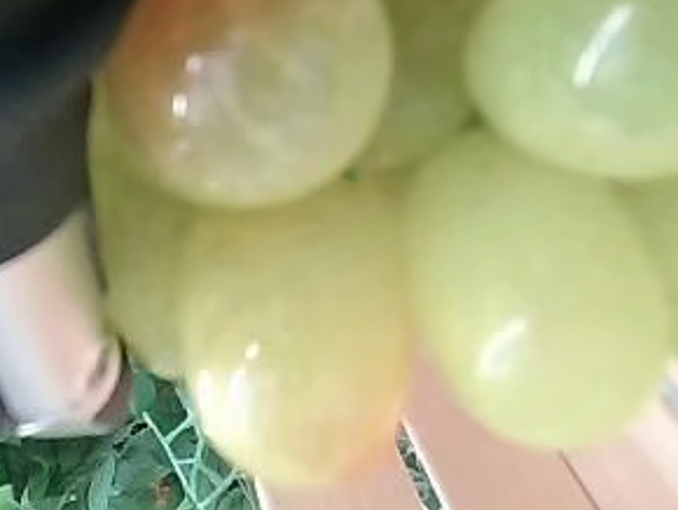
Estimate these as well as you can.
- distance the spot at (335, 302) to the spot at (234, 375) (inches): 0.5
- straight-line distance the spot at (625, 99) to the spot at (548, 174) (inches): 0.5
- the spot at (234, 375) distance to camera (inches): 3.1
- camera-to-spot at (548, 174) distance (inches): 3.2
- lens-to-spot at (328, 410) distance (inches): 3.2
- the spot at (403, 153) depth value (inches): 3.5
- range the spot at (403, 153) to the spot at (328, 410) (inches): 1.2
